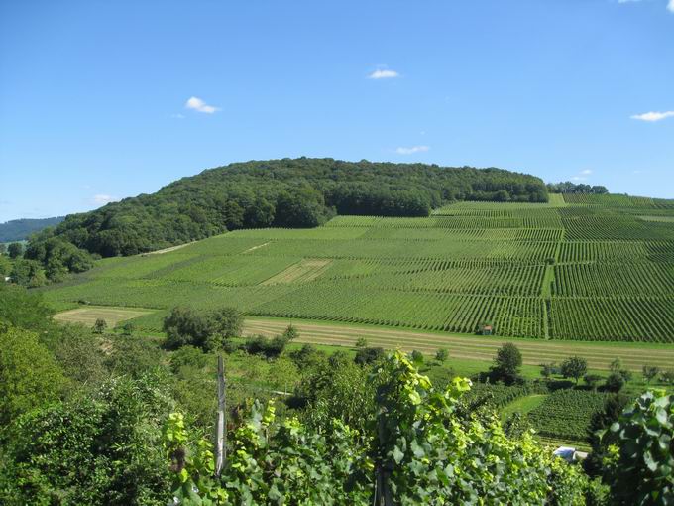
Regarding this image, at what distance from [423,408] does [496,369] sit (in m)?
40.1

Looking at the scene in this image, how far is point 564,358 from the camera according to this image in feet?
154

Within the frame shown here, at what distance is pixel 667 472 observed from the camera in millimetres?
4594

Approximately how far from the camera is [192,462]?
22.3 feet

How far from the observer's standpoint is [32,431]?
40.7ft

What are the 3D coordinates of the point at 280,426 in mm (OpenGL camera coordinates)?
(-870, -2642, -7887)

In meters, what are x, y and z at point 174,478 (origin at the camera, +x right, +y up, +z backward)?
(-2.00, -2.79, -6.39)

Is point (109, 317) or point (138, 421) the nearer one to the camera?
point (138, 421)

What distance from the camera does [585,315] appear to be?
190 feet

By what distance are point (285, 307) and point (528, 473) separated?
57.9 metres

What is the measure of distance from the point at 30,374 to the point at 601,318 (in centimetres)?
5407

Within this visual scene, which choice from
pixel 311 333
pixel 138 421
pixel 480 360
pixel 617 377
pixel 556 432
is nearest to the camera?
pixel 138 421

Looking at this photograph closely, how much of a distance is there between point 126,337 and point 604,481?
47.1m

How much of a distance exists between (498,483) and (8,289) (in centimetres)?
4292

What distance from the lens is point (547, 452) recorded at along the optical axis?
1571cm

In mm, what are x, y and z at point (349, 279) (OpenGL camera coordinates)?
(1907, -4044, -79500)

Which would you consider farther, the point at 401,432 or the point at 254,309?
the point at 254,309

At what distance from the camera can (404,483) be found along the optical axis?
20.2ft

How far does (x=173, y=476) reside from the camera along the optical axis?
6434 mm

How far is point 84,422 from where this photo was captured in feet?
39.7

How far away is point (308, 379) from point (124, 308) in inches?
1680

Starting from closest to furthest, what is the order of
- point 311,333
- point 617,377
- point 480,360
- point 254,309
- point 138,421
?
point 138,421, point 617,377, point 480,360, point 311,333, point 254,309
